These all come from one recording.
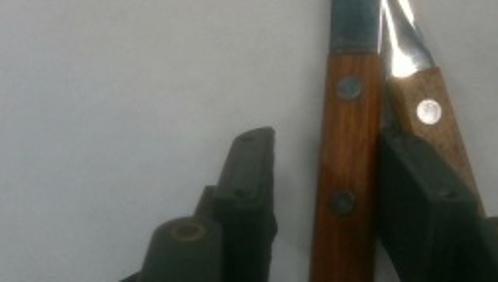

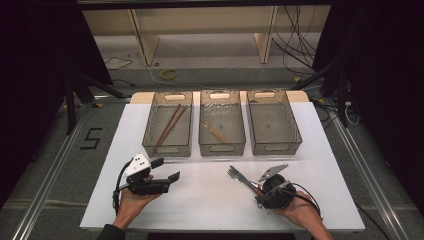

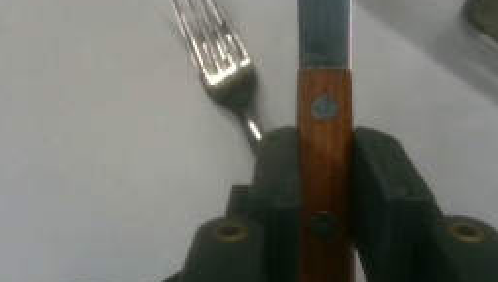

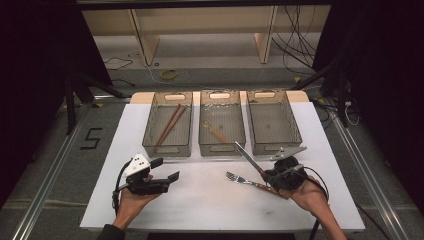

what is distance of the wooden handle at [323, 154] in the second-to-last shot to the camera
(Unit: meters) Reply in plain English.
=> The camera sees the wooden handle at [323, 154] in the second-to-last shot at a depth of 0.086 m.
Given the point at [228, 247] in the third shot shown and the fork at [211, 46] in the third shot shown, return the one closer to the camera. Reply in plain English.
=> Between the point at [228, 247] in the third shot shown and the fork at [211, 46] in the third shot shown, the lens is nearest to the point at [228, 247] in the third shot shown.
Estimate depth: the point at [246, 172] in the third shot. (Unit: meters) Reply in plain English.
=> The point at [246, 172] in the third shot has a depth from the camera of 0.178 m.
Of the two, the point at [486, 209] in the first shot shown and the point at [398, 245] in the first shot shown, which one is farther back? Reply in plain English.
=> Of the point at [486, 209] in the first shot shown and the point at [398, 245] in the first shot shown, the one farther from the camera is the point at [486, 209] in the first shot shown.
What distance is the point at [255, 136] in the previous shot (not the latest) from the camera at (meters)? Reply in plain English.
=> By my estimate, the point at [255, 136] in the previous shot (not the latest) is 0.182 m from the camera.
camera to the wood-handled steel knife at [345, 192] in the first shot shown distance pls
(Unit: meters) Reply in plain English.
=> The scene depth at the wood-handled steel knife at [345, 192] in the first shot shown is 0.084 m.
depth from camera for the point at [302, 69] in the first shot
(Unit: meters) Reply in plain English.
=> Relative to the camera, the point at [302, 69] in the first shot sits at a depth of 0.119 m.
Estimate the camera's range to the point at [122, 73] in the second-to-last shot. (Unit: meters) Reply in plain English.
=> Measured from the camera, the point at [122, 73] in the second-to-last shot is 0.202 m away.
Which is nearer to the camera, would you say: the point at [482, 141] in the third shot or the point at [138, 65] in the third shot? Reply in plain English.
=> For the point at [482, 141] in the third shot versus the point at [138, 65] in the third shot, closer to the camera is the point at [482, 141] in the third shot.
